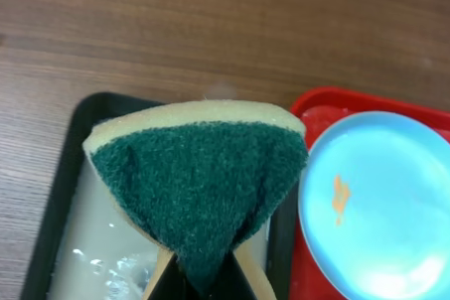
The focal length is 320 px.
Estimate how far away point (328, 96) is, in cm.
31.8
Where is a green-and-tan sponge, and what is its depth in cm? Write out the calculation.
Position in the image: (199, 162)
Endpoints: (135, 224), (256, 103)
Span in the image = sqrt((256 - 135)^2 + (224 - 103)^2) = 171 px
True span ≈ 4.1 cm
Depth = focal length * true span / span in the image = 320 * 4.1 / 171 = 7.7 cm
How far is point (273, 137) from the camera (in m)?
0.075
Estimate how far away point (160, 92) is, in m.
0.310
